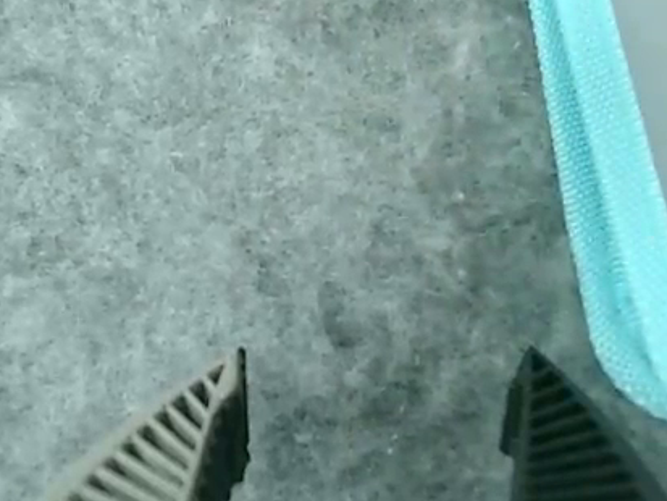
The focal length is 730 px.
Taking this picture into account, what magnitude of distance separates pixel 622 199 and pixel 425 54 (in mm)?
61

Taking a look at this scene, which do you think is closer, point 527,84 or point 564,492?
point 564,492

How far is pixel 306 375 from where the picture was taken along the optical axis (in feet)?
0.48

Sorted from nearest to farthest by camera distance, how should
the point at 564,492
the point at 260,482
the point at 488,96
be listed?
the point at 564,492
the point at 260,482
the point at 488,96

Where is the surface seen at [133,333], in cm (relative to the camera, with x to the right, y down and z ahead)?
(-4.2, 1.7, 15.1)

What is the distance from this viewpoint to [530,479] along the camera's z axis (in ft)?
0.33

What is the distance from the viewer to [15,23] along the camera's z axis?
6.85 inches

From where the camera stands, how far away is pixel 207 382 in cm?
11.7

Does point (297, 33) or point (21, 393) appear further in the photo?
point (297, 33)

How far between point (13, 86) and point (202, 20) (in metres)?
0.05

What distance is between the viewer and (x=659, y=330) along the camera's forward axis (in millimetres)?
121

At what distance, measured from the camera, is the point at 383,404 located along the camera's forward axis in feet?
0.47

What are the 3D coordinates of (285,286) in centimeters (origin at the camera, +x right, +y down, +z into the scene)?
(-1.0, 0.8, 15.3)

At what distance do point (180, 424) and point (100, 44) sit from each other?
0.10m

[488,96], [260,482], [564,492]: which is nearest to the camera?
[564,492]

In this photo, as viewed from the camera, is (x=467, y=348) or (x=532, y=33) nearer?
(x=467, y=348)

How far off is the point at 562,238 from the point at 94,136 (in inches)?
4.13

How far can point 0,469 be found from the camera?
0.14 metres

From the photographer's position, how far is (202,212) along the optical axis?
0.524 ft

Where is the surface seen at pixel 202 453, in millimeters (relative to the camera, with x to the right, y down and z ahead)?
(-18, 28, 100)

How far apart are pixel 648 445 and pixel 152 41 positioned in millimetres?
137

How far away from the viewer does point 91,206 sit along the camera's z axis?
0.16 metres

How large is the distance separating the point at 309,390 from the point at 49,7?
0.361 ft
